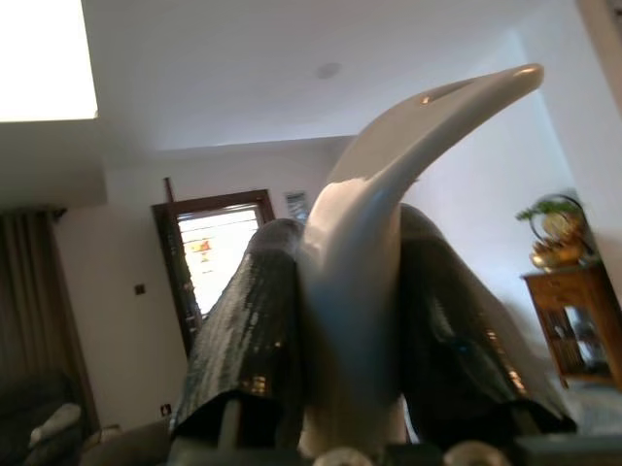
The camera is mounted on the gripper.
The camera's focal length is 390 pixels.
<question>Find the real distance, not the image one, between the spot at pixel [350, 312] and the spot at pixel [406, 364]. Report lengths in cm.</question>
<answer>1.2 cm</answer>
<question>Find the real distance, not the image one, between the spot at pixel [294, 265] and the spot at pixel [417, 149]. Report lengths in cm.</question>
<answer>2.9 cm</answer>
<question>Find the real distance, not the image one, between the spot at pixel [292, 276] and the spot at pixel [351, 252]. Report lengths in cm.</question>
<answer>1.2 cm</answer>
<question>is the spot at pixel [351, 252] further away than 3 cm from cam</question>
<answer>yes</answer>
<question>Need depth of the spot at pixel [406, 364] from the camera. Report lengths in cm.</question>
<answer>6.4 cm</answer>
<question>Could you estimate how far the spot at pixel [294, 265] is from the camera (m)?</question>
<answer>0.071 m</answer>
